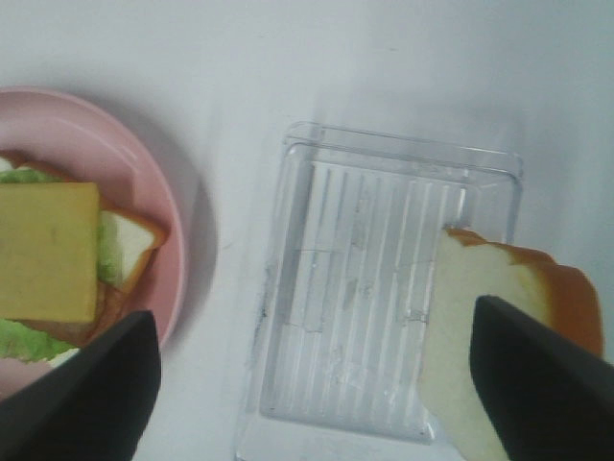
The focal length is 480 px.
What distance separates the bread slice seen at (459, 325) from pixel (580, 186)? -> 12.9 cm
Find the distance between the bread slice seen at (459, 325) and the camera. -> 26.0 cm
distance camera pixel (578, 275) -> 19.4 cm
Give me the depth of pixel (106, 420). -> 9.2 cm
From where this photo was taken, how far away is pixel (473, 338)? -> 11.9 cm
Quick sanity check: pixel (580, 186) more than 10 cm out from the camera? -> yes
